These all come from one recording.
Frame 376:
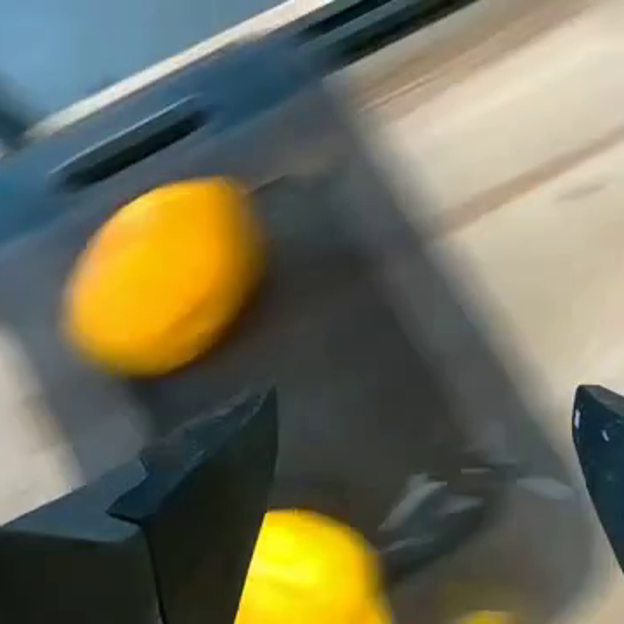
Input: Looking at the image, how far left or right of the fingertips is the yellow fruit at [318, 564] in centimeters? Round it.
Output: Left: 3 cm
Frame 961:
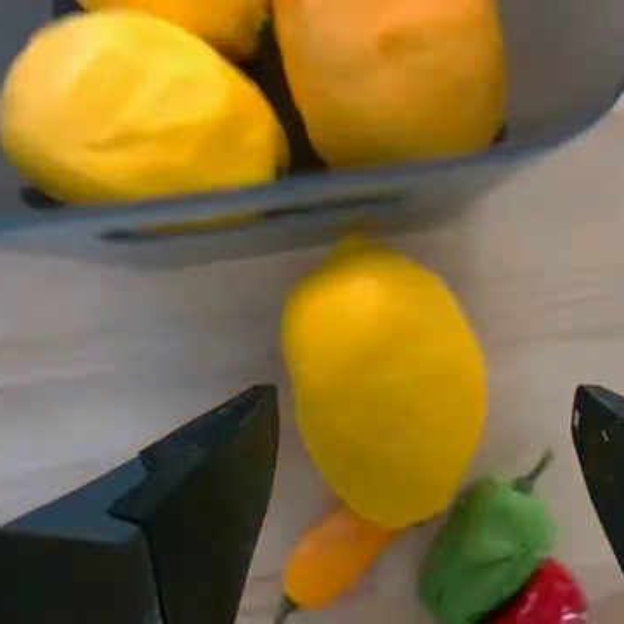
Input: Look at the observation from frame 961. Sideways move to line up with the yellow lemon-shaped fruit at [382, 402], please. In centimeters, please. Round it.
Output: Left: 1 cm
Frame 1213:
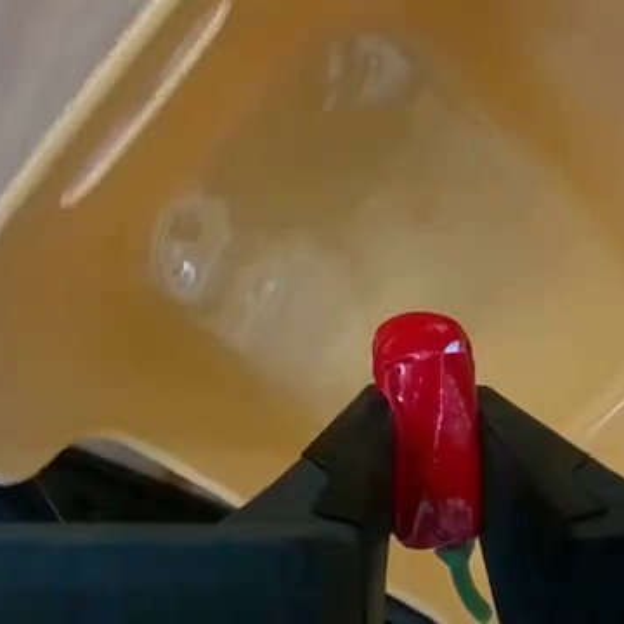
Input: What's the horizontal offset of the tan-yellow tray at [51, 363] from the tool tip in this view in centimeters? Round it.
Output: Left: 9 cm
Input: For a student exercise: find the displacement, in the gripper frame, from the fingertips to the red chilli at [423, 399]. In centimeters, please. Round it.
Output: Left: 0 cm, then up: 1 cm, then back: 2 cm
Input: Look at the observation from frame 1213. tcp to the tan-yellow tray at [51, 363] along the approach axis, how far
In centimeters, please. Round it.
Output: 2 cm
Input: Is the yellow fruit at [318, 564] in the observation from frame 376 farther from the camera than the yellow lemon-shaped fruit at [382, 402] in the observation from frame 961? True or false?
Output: True
